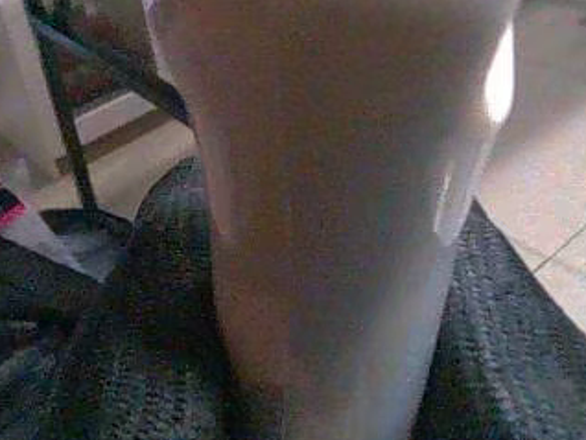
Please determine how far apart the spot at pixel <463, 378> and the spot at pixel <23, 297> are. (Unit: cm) 83.7 centimetres
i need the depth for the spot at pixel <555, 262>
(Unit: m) 1.142 metres
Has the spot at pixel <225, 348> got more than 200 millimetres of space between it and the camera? nope
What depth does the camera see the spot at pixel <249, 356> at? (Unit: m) 0.064 metres
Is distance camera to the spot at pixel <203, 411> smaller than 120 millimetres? yep
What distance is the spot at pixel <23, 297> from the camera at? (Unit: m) 0.834 metres
